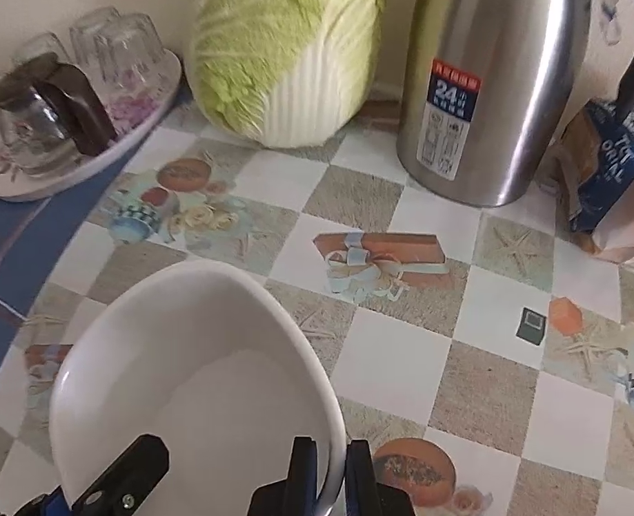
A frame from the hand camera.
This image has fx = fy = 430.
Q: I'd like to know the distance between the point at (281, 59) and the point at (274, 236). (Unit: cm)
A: around 13 centimetres
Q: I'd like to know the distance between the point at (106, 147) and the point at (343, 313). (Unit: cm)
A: around 28 centimetres
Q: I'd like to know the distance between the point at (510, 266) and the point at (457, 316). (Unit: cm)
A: around 6 centimetres
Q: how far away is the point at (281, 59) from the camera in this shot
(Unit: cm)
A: around 26 centimetres
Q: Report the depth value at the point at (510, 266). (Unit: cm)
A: around 30 centimetres
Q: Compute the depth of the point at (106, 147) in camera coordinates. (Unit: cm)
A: around 37 centimetres
